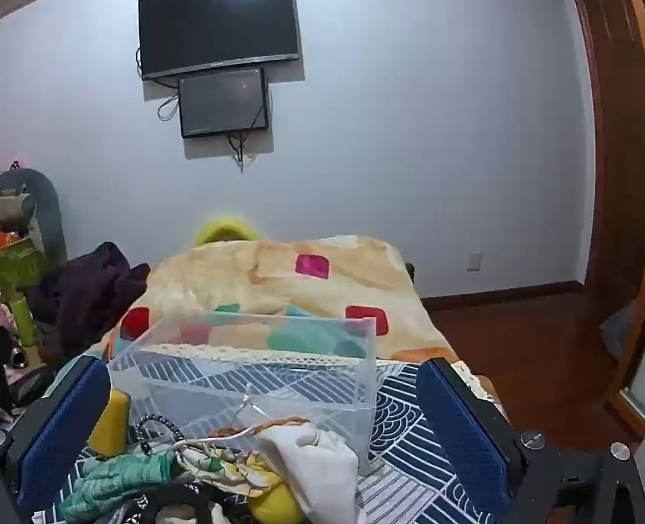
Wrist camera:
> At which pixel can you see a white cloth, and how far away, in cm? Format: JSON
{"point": [320, 472], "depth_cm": 20.9}
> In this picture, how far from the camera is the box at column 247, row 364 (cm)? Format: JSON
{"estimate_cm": 44.8}
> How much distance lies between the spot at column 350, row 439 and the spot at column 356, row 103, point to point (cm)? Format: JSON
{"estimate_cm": 155.5}
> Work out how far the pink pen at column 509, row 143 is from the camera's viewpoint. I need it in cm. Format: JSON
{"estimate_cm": null}
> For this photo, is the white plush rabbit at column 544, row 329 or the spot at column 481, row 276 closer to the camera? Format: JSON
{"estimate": null}
